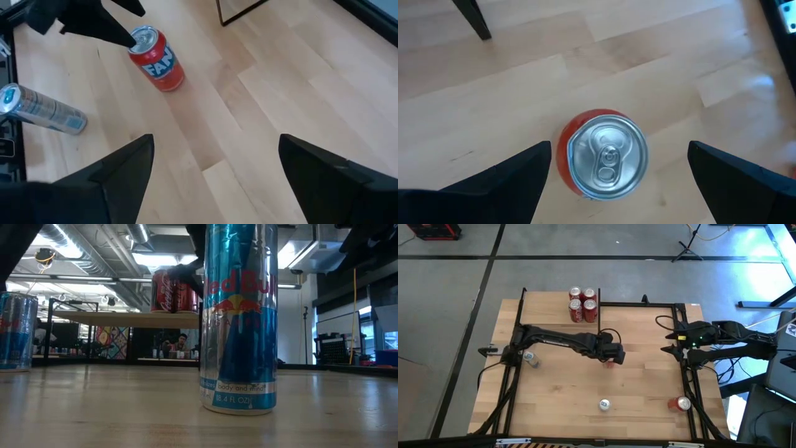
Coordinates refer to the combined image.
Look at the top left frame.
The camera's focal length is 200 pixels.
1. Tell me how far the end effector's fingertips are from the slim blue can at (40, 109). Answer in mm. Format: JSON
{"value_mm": 348}
